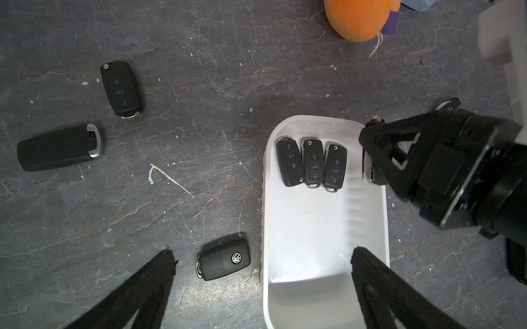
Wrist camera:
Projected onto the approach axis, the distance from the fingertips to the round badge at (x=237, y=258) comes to 0.09 meters.
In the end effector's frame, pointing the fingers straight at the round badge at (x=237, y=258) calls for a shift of 0.03 meters to the left and 0.13 meters down.
